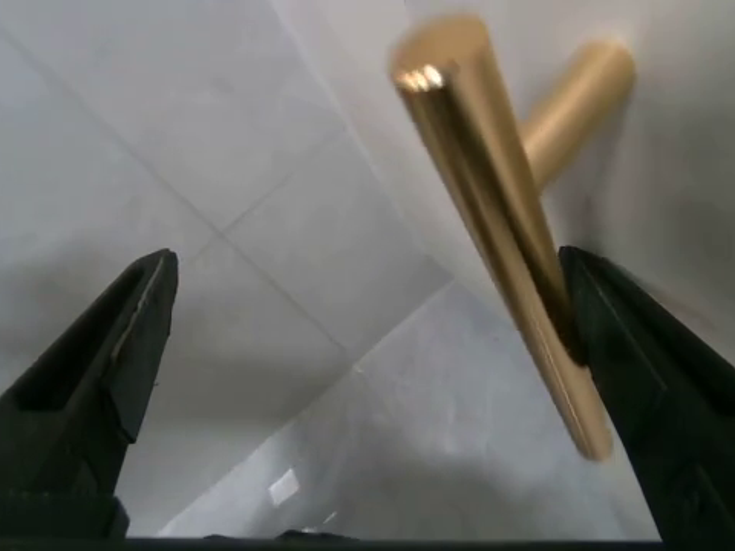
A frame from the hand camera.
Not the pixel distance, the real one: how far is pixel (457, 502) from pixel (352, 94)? 55.0 centimetres.
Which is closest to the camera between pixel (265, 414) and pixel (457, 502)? Pixel (457, 502).
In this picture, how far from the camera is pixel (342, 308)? 78.6 centimetres.
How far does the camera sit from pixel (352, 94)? 53.3 centimetres.
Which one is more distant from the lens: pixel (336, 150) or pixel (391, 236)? Pixel (391, 236).
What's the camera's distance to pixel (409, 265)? 80.0 centimetres.
